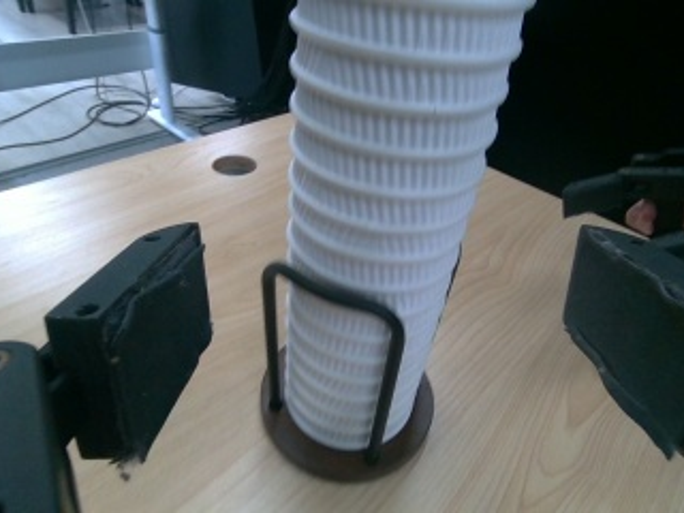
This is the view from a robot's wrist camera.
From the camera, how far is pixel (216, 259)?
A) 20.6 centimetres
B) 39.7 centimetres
B
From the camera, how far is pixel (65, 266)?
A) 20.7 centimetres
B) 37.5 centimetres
B
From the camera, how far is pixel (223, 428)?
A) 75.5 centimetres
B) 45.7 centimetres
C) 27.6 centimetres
C
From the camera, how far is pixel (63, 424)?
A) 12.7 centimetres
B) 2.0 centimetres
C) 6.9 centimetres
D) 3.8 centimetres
C
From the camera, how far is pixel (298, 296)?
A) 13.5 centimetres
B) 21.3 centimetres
B
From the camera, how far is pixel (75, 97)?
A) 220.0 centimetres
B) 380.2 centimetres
A
